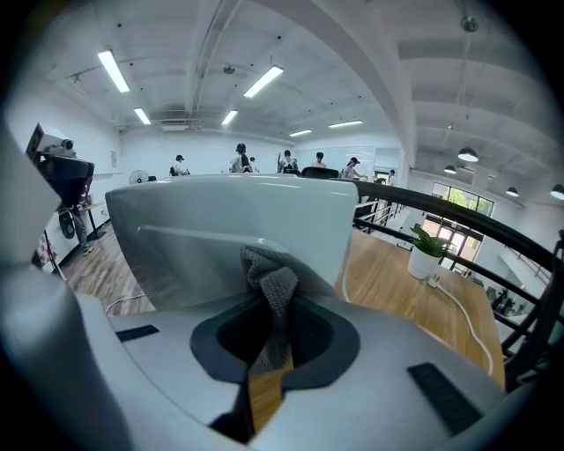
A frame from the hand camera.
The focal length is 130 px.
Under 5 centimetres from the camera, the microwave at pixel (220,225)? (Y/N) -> N.
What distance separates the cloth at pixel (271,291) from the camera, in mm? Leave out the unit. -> 91
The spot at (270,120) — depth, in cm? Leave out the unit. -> 504.0
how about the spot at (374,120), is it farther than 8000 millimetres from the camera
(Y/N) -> N.
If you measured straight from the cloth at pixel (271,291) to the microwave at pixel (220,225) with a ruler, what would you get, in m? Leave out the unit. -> 0.065
